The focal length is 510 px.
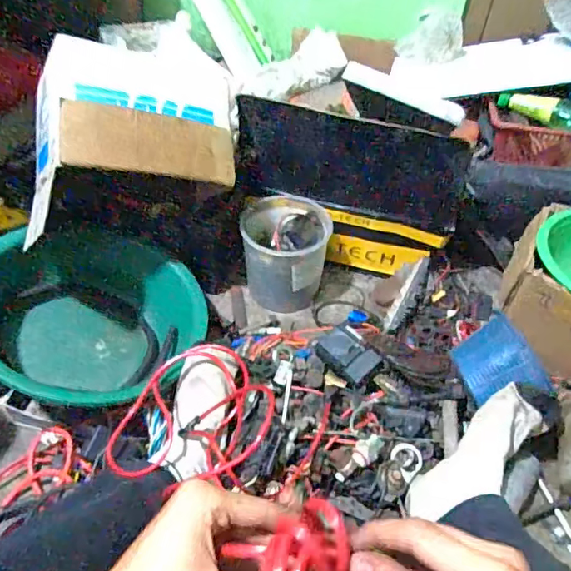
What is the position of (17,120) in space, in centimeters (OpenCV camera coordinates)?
(-44.8, -27.6, 85.2)

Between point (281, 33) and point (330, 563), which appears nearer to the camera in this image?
point (330, 563)

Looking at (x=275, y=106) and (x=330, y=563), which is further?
(x=275, y=106)

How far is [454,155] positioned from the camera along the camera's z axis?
91.6 cm

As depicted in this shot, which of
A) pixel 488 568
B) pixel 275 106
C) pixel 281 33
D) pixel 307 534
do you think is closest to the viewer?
pixel 488 568

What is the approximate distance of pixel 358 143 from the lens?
93.5cm

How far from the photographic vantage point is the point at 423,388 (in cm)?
81.0

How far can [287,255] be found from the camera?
3.003ft

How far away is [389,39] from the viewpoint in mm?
1117

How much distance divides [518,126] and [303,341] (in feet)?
1.91

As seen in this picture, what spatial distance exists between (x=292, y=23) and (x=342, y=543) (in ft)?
3.69

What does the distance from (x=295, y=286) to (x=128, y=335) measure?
1.024 feet

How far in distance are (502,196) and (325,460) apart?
0.65 m

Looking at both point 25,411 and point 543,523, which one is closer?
point 543,523

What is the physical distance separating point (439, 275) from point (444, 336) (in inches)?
4.77

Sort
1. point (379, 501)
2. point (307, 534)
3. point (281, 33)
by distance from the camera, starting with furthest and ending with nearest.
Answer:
point (281, 33)
point (379, 501)
point (307, 534)

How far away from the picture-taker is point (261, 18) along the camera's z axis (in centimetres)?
113.8

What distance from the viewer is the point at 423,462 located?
734 millimetres

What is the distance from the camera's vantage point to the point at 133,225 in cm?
89.1

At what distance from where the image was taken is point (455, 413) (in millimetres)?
773

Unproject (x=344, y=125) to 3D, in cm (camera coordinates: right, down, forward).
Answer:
(10.6, -29.1, 92.5)

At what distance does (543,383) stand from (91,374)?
0.69m

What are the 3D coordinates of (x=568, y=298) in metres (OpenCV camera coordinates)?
(0.433, 0.020, 0.779)
